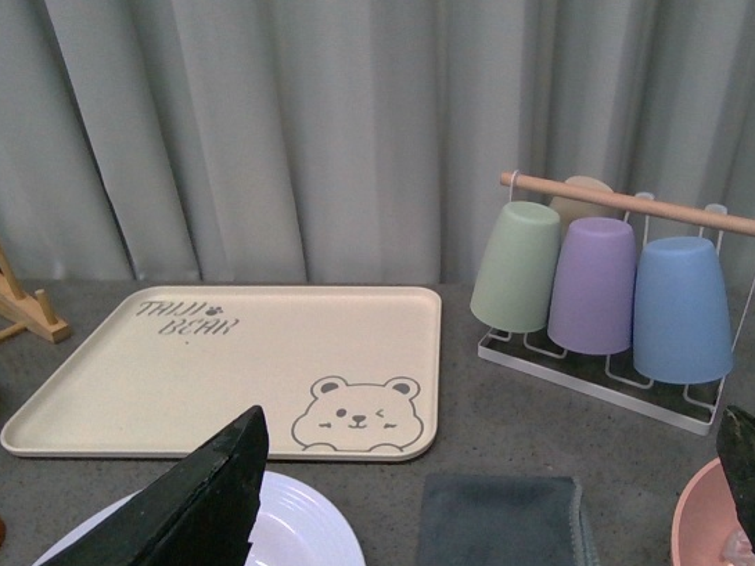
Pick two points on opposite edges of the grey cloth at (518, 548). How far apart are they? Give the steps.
Physical size: about 11.8 cm
Edge pixels: (419, 548), (593, 548)
Apparent size = 593 - 419 = 174 px
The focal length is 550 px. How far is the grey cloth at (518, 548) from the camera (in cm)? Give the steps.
Depth = focal length * physical size / apparent size = 550 * 11.8 / 174 = 37.3 cm
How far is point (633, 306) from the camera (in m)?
0.468
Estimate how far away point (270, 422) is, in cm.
49.7
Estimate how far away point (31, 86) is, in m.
0.589
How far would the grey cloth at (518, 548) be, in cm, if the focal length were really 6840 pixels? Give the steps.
Depth = focal length * physical size / apparent size = 6840 * 11.8 / 174 = 463.9 cm
